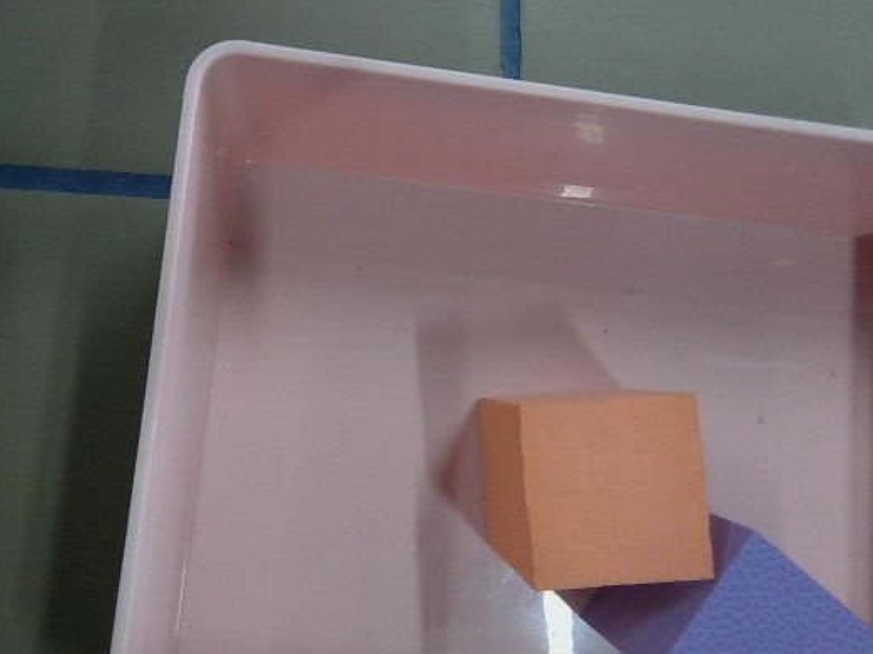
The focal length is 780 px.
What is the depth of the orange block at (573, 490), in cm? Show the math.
Actual span ≈ 8.1 cm
Edges: (487, 496), (705, 481)
Span in the image = √((705 - 487)² + (496 - 481)²) = 219 px
Distance = focal length · actual span / span in the image = 780 · 8.1 / 219 = 28.8 cm
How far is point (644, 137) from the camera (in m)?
0.261
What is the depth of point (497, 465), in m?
0.299
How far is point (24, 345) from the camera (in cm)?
31.2
